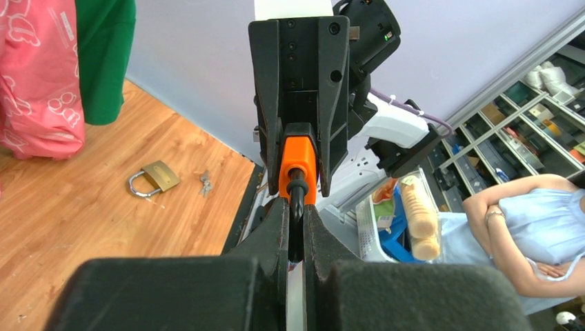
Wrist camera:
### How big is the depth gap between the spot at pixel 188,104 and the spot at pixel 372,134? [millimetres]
414 mm

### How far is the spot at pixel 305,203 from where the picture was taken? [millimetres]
143 mm

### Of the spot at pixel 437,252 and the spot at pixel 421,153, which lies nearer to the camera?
the spot at pixel 421,153

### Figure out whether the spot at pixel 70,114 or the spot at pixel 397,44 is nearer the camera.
the spot at pixel 397,44

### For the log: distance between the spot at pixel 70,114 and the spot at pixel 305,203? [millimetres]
472 mm

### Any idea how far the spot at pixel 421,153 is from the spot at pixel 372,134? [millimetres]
141 mm

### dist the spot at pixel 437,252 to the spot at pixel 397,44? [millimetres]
736 mm

